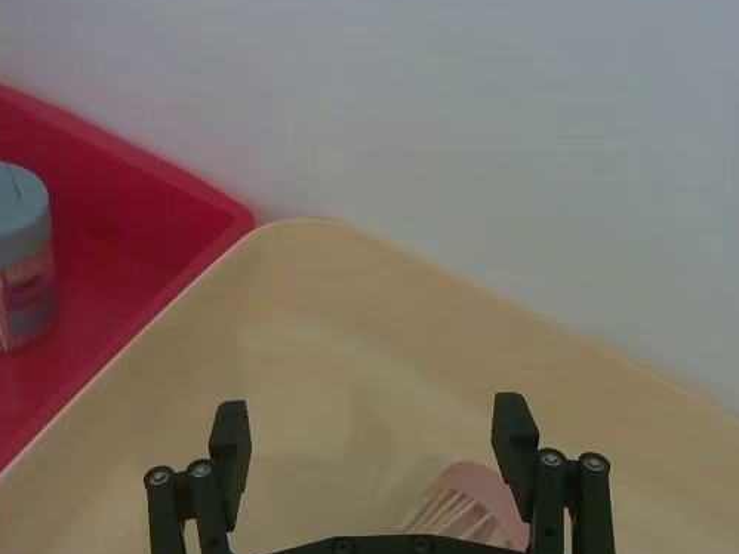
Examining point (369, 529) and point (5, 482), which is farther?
point (369, 529)

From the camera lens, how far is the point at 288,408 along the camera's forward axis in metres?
0.30

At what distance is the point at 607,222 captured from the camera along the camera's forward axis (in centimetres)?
25.9

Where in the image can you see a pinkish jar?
[464, 502]

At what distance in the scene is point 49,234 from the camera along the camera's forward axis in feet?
0.82

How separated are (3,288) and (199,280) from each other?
85 millimetres

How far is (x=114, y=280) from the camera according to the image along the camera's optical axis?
0.31m

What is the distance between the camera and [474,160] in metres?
0.27

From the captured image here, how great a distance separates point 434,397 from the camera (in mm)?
328

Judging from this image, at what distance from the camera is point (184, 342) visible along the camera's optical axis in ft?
0.83

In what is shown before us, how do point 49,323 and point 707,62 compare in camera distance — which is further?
point 49,323

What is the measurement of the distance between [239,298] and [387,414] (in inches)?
3.98

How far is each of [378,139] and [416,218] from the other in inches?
1.73

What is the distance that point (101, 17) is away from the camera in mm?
281

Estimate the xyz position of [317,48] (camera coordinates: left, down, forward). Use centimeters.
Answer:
(2.3, -10.1, 25.8)

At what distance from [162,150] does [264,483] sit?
185 millimetres

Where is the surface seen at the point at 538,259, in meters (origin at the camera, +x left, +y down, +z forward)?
(-0.080, -0.008, 0.282)

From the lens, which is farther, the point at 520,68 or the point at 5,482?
the point at 520,68
